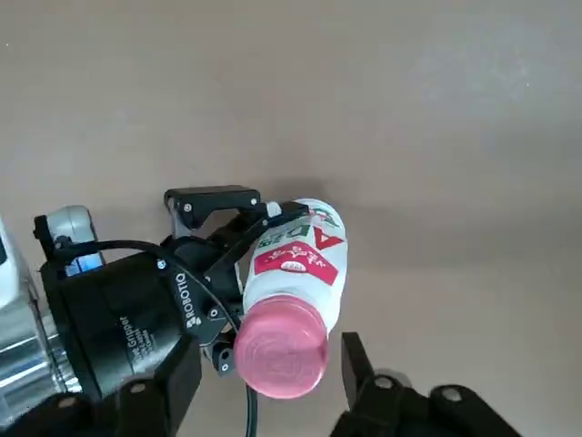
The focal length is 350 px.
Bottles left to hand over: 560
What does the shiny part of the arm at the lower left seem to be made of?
Polished metal
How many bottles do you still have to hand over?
560 bottles
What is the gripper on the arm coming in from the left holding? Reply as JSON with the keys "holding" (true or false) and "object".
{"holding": true, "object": "white bottle with a pink cap"}
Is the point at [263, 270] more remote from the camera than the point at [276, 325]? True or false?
true
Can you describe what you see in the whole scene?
A robot arm with a black gripper reaches in from the left, with a white, red-labelled bottle with a pink lid at its fingers. Two dark jaws show along the bottom edge of the view. Behind everything is a plain, beige-grey surface.
